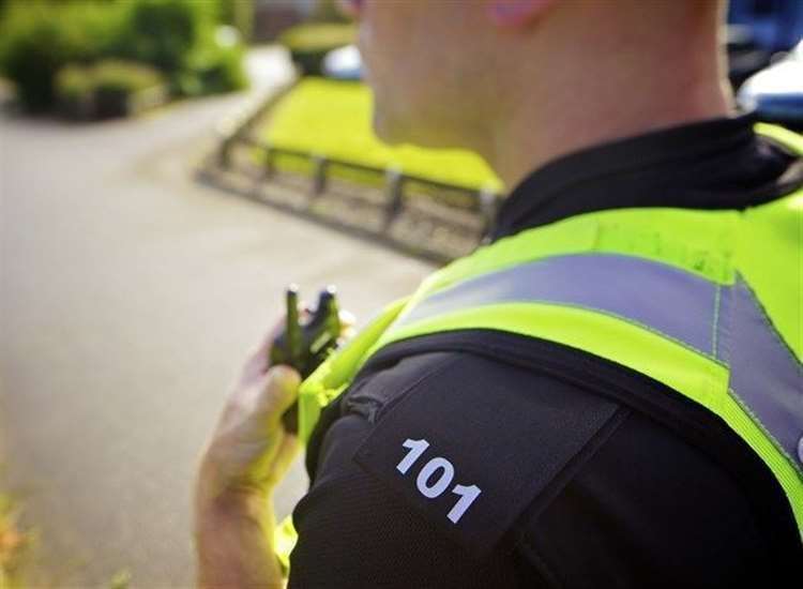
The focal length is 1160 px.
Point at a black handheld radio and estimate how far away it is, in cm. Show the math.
Location: (306, 340)
Edges: (283, 423), (327, 287)
Size in pixels = √((327 − 283)² + (423 − 287)²) = 143 px
Physical size ≈ 11.8 cm
Depth = focal length × physical size ÷ size in pixels = 1160 × 11.8 ÷ 143 = 95.7 cm
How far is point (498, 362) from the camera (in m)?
0.71
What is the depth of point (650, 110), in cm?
84.1
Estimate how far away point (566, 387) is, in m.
0.69
